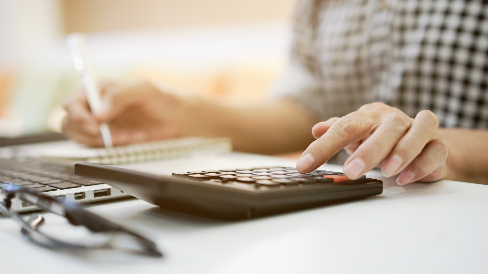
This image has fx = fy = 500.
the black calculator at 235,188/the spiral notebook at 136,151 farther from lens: The spiral notebook
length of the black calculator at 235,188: 15.1 centimetres
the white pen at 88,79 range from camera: 54.8 centimetres
